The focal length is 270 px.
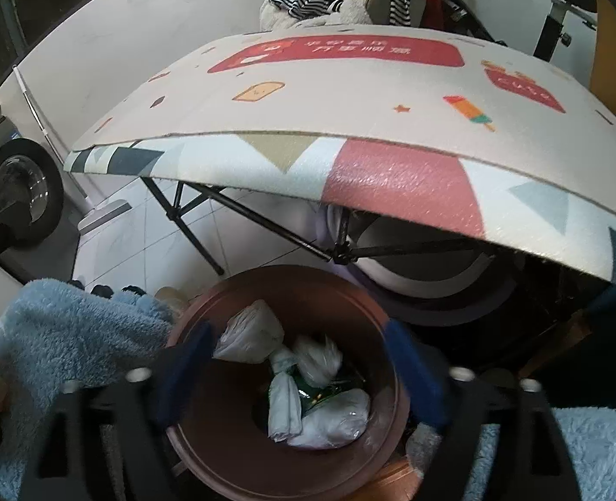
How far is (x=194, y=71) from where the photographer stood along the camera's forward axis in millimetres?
357

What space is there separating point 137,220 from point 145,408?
3.681 ft

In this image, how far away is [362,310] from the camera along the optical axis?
255 mm

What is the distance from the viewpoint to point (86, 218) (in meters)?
1.014

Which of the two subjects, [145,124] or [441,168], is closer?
[441,168]

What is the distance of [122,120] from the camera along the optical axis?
0.304m

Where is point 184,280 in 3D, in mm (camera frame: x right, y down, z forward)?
(-367, 90, 729)

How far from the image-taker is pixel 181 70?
15.80 inches

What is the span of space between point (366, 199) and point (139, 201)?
1.206 m

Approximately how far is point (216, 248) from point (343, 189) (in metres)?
0.707

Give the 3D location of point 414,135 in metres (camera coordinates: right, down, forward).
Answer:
(0.064, -0.068, 0.138)

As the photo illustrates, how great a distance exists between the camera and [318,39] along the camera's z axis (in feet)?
1.099

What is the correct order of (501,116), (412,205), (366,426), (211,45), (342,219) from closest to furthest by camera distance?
(412,205) → (501,116) → (366,426) → (342,219) → (211,45)

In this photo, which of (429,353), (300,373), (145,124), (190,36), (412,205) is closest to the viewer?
(429,353)

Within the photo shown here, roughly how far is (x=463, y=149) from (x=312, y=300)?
23.8cm

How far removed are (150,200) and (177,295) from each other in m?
0.578

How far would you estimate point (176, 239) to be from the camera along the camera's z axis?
83.1cm

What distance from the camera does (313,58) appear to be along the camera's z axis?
0.263 m

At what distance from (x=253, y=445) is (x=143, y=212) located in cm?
100.5

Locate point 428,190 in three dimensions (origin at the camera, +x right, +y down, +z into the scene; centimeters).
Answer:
(6.0, -2.9, 12.0)

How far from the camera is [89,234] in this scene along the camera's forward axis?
3.254 ft

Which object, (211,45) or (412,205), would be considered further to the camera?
(211,45)

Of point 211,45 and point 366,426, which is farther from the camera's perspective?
point 211,45
